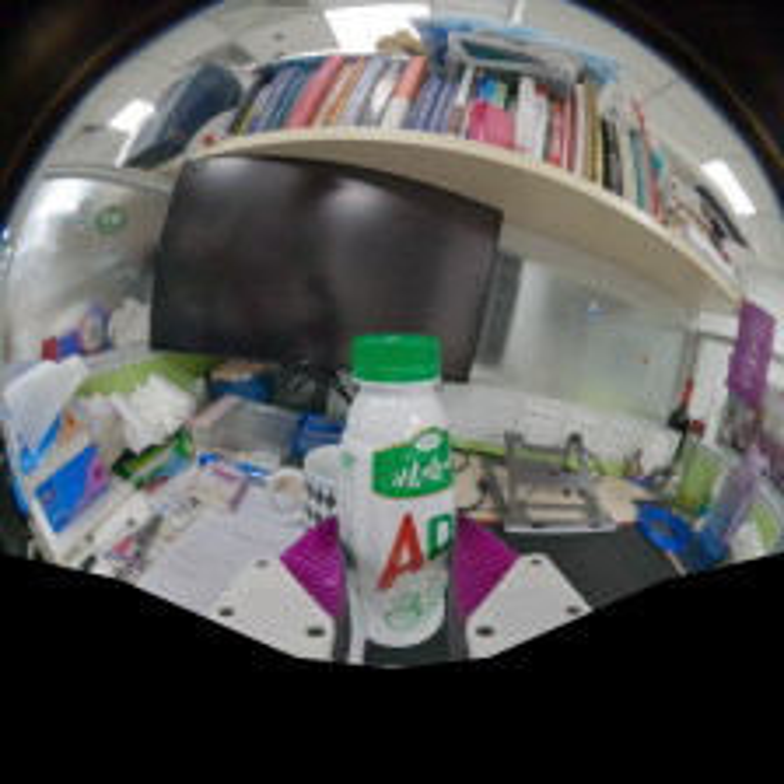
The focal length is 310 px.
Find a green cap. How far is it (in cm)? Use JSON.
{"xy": [372, 358], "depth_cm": 10.2}
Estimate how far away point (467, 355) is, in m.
0.53
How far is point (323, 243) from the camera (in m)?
0.41
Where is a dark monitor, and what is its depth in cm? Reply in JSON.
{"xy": [267, 260], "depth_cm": 39.4}
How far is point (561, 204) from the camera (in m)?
0.34
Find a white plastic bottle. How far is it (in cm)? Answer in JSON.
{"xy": [397, 477], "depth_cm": 9.9}
